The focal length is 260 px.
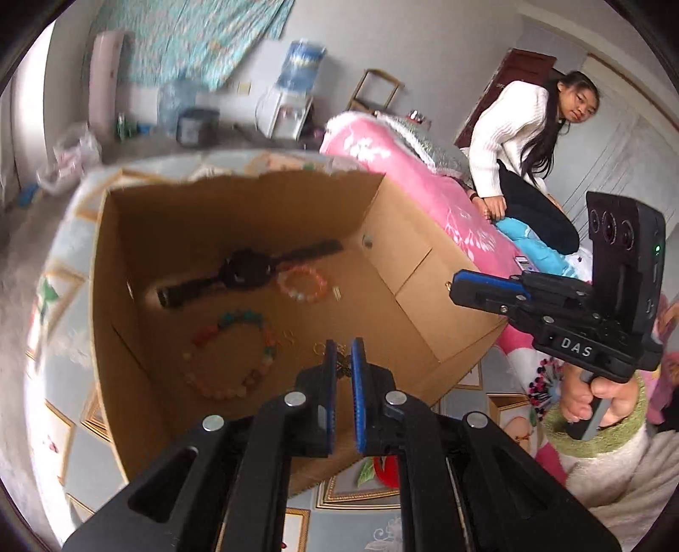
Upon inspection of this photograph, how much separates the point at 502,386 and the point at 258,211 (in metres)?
0.38

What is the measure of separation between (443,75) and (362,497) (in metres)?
2.86

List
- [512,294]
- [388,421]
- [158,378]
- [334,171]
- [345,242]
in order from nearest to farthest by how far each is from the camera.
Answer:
[388,421]
[512,294]
[158,378]
[334,171]
[345,242]

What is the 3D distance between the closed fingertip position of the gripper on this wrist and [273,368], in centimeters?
11.0

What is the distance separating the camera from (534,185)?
0.68 m

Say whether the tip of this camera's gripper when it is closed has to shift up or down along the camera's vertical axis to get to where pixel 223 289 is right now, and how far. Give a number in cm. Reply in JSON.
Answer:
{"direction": "up", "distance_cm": 3.2}

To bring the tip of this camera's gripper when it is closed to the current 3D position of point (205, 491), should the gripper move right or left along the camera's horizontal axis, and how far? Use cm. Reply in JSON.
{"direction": "left", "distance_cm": 3.2}

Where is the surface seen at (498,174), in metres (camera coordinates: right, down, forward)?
(0.537, -0.380, 0.712)

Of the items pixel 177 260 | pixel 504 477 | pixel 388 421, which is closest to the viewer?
pixel 504 477

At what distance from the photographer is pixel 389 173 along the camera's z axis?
0.59 metres

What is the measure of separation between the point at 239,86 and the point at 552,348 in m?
2.06

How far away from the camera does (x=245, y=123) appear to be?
160.0 cm

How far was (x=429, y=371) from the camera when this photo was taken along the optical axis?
27.8 centimetres

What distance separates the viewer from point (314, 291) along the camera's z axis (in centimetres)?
28.6

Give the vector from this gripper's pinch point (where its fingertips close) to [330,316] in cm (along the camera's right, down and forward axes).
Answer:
(-1.0, -0.3, 14.4)

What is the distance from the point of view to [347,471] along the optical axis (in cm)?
18.3

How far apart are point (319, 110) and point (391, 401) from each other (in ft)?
7.27

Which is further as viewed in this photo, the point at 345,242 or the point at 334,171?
the point at 345,242

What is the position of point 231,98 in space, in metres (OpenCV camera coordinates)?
(-0.774, -1.333, 1.381)

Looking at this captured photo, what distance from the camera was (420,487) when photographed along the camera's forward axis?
0.04 metres

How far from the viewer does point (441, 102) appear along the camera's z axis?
79.34 inches

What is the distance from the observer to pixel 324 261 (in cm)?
32.4

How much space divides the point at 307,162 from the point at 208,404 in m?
0.47

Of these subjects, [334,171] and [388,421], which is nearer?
[388,421]

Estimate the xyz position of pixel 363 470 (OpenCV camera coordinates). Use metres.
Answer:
(0.020, 0.161, 0.187)

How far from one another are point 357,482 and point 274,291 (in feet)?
0.67

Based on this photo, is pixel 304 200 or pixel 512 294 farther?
pixel 304 200
